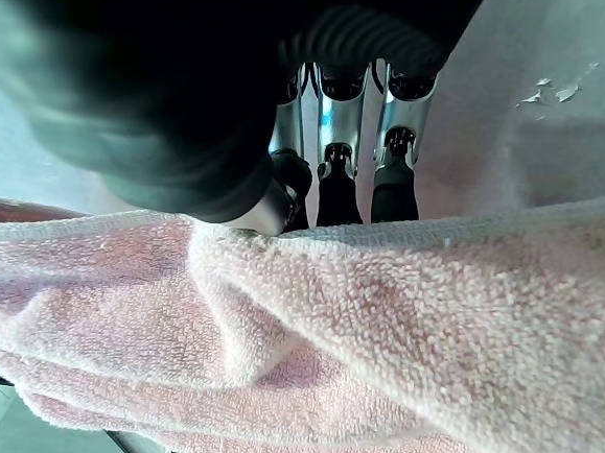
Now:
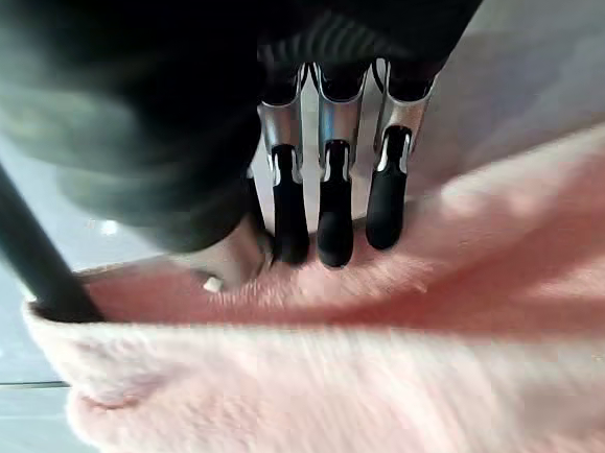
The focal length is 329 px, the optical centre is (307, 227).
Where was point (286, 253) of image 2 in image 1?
moved
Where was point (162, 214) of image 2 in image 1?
on the gripper
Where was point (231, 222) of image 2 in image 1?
on the gripper
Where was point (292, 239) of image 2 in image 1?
moved
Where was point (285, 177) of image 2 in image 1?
moved
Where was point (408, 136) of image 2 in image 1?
on the gripper
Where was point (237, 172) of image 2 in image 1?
on the gripper
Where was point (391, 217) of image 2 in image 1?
moved
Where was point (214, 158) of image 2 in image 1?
on the gripper
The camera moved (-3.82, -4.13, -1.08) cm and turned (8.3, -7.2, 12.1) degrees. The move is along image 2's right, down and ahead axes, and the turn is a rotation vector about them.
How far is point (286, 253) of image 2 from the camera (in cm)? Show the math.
Same point in image 1: it moved, so can't triangulate
Depth ≈ 12.1 cm
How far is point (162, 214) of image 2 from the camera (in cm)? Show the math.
Same point in image 1: it moves with the camera, so can't triangulate
Depth ≈ 7.1 cm
